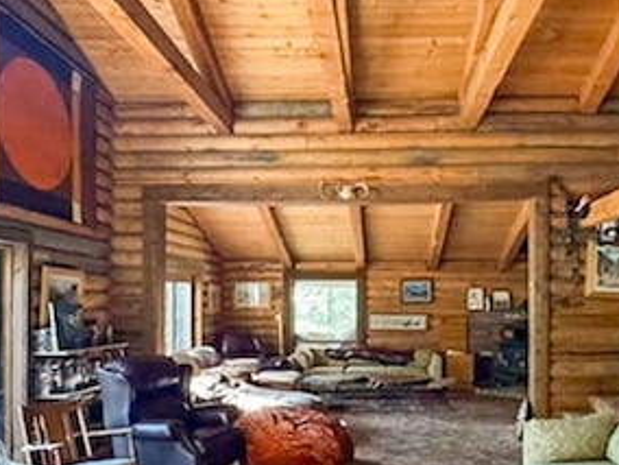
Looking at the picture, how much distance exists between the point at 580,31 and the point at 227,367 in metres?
7.38

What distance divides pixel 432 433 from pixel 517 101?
364 centimetres

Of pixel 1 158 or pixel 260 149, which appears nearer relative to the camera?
pixel 1 158

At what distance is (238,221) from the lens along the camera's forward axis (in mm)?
12938

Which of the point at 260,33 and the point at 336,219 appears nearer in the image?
the point at 260,33

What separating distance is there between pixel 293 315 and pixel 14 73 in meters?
8.63

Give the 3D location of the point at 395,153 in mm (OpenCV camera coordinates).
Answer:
(792, -722, 8626)

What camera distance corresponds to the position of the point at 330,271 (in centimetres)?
1429

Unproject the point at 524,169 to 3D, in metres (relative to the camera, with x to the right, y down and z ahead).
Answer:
(1.98, -0.58, 8.56)

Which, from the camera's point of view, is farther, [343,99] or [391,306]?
[391,306]

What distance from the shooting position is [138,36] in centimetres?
558

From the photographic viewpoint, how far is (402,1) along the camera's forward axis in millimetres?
6781

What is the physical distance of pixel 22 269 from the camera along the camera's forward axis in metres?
7.12

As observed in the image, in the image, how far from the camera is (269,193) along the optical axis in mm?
8870

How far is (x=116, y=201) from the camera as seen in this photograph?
9016 mm

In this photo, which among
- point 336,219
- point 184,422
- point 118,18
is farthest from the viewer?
point 336,219

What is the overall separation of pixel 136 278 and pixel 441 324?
20.5 feet

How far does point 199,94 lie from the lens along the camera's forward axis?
23.8ft

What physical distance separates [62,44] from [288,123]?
7.08ft

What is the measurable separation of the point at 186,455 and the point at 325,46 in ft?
10.3

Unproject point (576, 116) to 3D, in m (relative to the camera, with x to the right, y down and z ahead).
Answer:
(2.44, -1.05, 8.43)

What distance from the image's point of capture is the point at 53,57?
719cm

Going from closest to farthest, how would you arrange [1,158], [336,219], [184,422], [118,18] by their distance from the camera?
[118,18] → [1,158] → [184,422] → [336,219]
